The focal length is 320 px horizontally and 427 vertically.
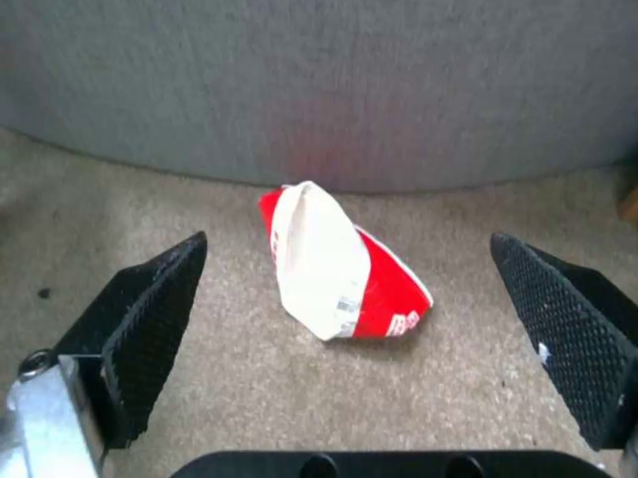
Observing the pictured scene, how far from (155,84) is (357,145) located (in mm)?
182

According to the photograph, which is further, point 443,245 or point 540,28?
point 443,245

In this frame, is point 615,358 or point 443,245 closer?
point 615,358

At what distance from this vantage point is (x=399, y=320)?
246mm

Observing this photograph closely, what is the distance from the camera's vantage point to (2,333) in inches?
10.90

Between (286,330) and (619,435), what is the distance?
236mm

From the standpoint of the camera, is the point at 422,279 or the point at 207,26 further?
the point at 422,279

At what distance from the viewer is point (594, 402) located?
0.244ft

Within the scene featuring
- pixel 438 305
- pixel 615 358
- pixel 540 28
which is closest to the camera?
pixel 615 358

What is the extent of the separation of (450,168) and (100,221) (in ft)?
1.171

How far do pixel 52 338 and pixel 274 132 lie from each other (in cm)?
23.6

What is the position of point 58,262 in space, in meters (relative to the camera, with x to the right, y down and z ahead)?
(-0.252, 0.017, 0.306)

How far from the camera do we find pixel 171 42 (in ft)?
0.816

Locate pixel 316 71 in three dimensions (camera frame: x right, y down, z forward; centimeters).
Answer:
(-0.5, -9.9, 25.6)

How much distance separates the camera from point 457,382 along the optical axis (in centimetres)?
26.2

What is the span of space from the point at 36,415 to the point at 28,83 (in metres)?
0.340

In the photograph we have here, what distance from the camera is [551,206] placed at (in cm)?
33.7

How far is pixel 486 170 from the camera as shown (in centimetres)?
33.2

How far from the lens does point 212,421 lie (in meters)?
0.249

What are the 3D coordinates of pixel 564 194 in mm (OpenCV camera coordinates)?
(257, -36, 343)

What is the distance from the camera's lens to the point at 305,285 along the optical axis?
0.275 m

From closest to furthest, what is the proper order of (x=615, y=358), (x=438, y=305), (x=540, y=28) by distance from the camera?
(x=615, y=358) < (x=540, y=28) < (x=438, y=305)

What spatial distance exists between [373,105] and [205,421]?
235 mm
